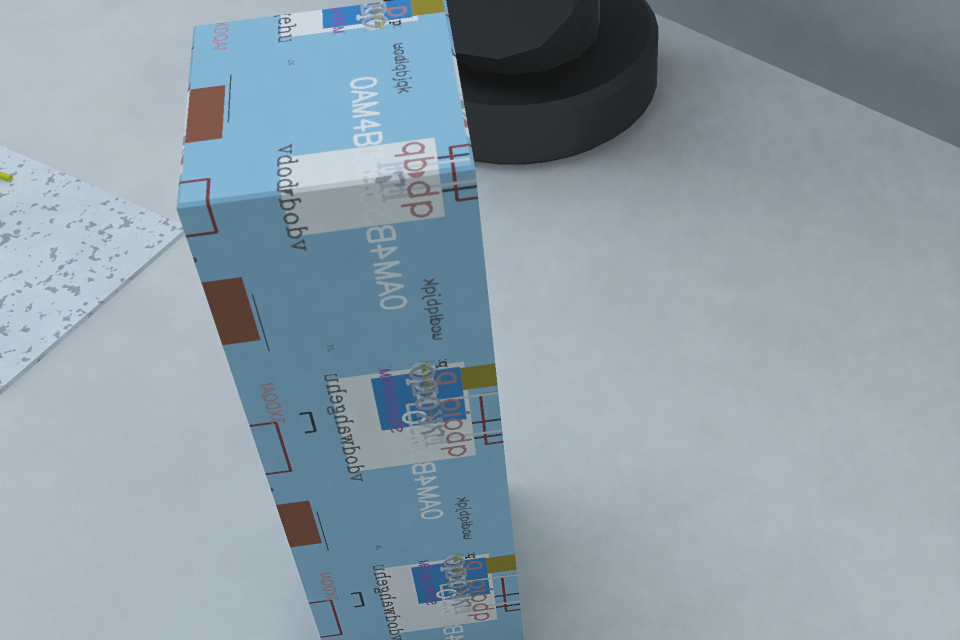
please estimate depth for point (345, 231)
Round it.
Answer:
Roughly 27 centimeters from the viewpoint.
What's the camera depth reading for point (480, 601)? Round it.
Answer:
Close to 39 centimeters.
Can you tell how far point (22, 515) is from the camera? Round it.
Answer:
The camera is 47 centimeters from point (22, 515).
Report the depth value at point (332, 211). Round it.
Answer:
27 centimeters.
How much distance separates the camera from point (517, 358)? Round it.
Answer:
Point (517, 358) sits about 51 centimeters away.
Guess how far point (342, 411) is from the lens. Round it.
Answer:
The depth is 32 centimeters.
